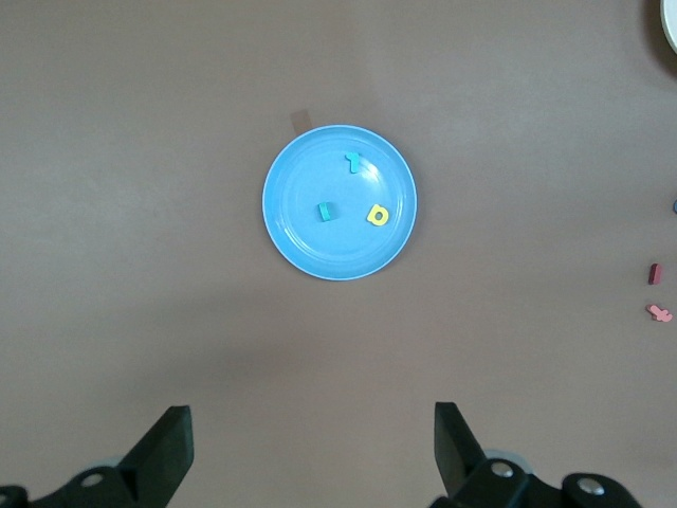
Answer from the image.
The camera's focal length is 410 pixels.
point (171, 481) vs point (80, 167) farther	Point (80, 167).
spatial distance point (626, 211) to point (528, 84)	22cm.
range point (577, 345) to point (171, 481)	59cm.
